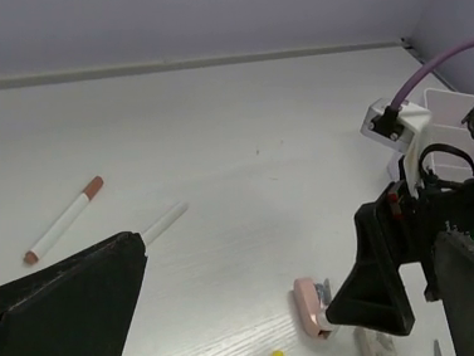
Prompt: If the photo were rotated 180 degrees, which side would the eraser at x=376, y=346 end up on, left or right?
Response: Left.

Prompt: In the camera image, does the eraser fail to be on the gripper's left?
Response: Yes.

